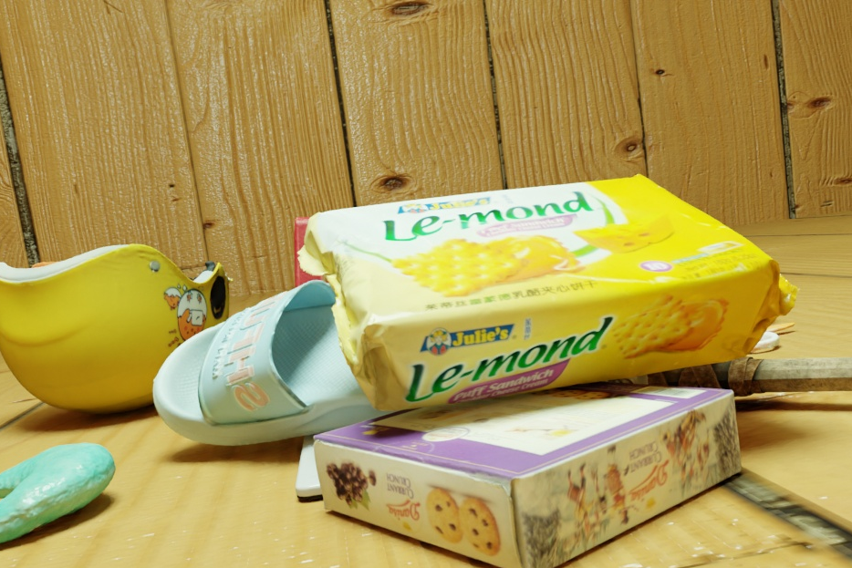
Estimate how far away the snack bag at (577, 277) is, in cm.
46.2
